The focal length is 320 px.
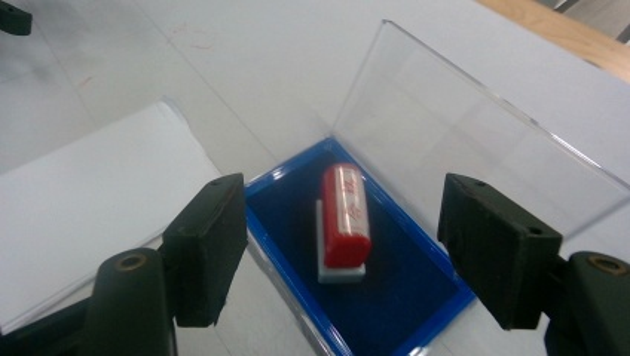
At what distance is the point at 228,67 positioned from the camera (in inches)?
11.30

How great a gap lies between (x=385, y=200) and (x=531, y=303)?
129mm

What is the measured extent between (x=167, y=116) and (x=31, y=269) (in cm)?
13.1

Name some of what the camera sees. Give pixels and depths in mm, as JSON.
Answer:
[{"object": "red stamp", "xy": [346, 223], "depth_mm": 134}]

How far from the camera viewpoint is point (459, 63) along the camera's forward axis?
300 mm

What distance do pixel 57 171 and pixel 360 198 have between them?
215 millimetres

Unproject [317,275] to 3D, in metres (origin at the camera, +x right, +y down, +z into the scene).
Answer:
(0.002, 0.053, 0.176)

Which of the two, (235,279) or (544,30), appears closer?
(235,279)

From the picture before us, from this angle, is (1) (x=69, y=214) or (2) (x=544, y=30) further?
(2) (x=544, y=30)

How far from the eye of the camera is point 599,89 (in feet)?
0.94

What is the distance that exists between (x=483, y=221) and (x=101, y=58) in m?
0.34

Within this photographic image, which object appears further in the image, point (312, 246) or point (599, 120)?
point (599, 120)

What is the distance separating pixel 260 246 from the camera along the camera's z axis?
0.18 m

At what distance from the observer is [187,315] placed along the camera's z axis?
72mm

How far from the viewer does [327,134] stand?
249mm

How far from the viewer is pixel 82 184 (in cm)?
21.7

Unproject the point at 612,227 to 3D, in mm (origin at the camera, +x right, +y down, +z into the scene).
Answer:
(199, 34, 214)

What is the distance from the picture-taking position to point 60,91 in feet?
0.88
